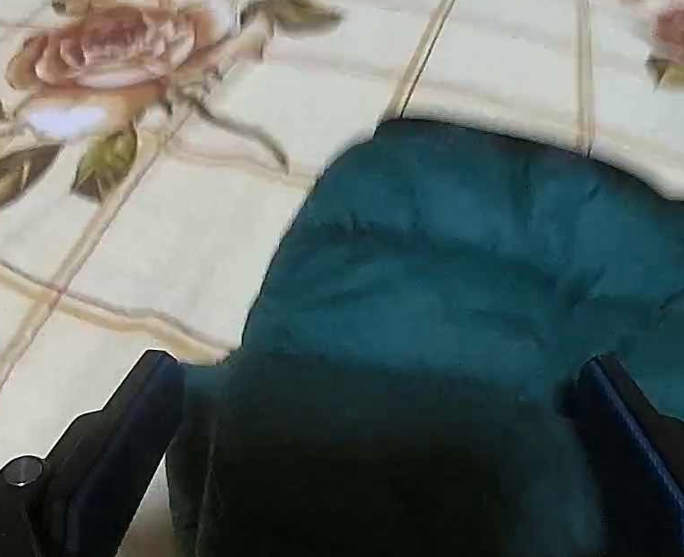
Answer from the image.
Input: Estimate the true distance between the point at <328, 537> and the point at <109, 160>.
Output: About 0.228 metres apart.
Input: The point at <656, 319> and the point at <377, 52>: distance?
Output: Somewhere around 0.255 metres.
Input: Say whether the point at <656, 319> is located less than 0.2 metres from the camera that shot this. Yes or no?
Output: yes
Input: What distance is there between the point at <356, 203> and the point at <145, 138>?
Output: Around 0.163 metres.
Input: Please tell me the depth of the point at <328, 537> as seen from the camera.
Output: Roughly 0.099 metres from the viewpoint.
